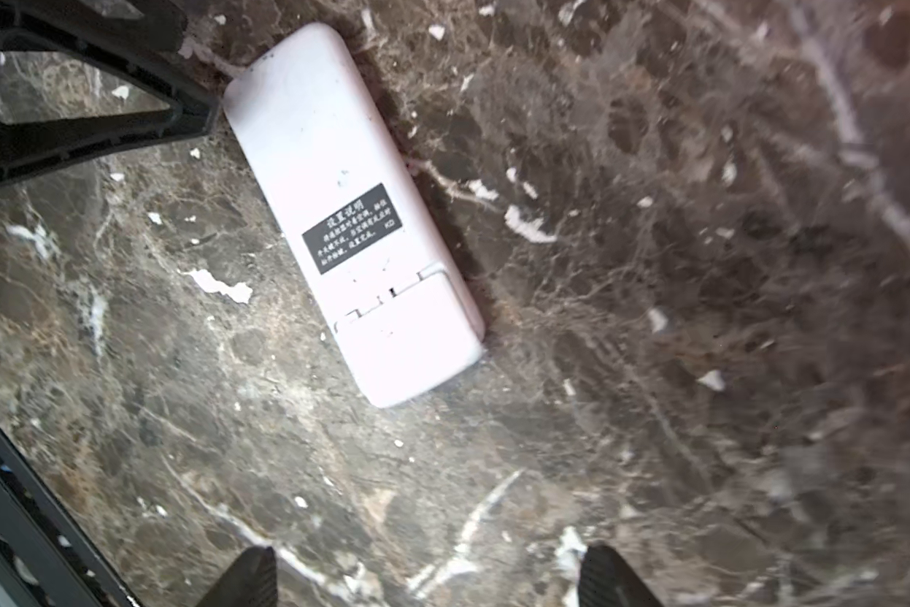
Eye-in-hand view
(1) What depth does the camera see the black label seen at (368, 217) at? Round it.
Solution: 0.18 metres from the camera.
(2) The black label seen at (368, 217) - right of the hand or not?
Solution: No.
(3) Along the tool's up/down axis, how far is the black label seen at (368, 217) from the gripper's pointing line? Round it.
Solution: It's 0.03 metres up.
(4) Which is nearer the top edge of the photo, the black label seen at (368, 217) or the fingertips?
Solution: The black label seen at (368, 217) is nearer the top of the photo than the fingertips.
